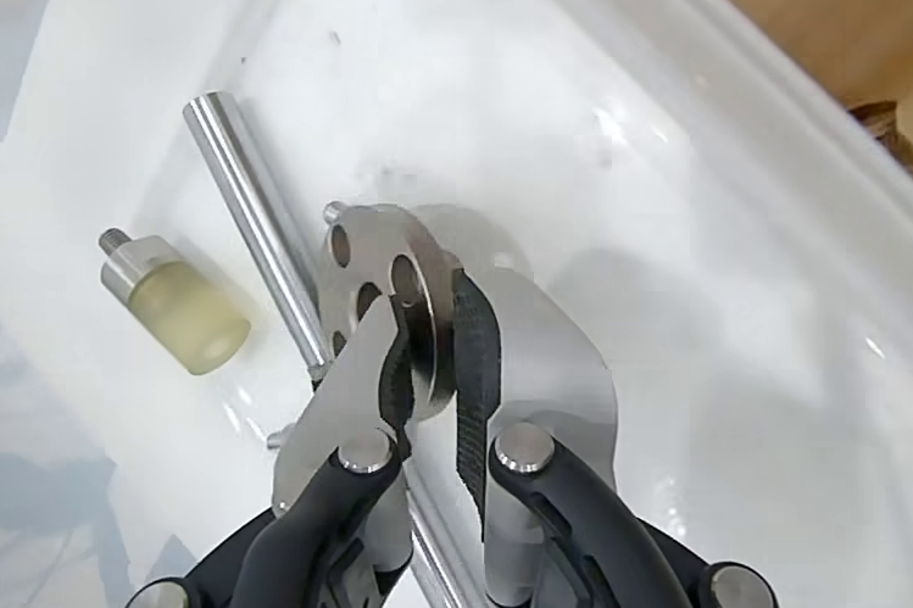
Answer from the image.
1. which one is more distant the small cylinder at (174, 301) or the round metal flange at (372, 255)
small cylinder
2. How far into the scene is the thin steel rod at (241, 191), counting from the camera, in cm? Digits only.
17.9
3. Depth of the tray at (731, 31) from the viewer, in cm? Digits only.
12.3
